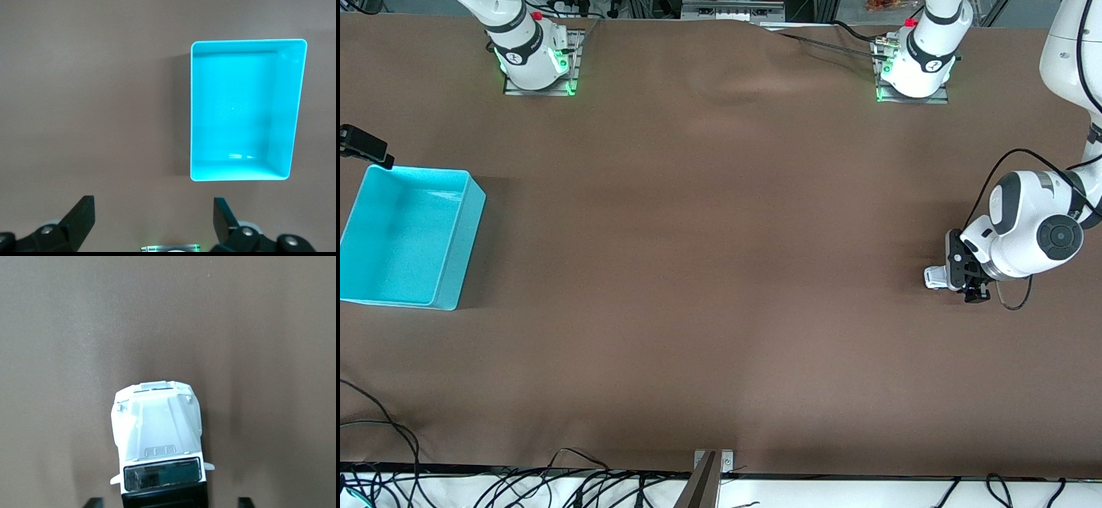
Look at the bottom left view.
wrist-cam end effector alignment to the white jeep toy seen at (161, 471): Left by 0cm, up by 3cm.
